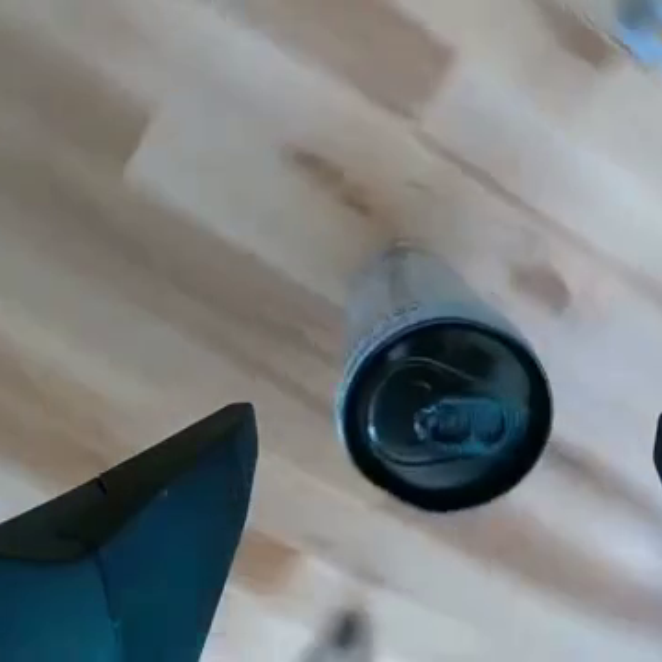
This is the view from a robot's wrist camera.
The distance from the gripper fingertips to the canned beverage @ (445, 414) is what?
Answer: 42mm in a straight line.
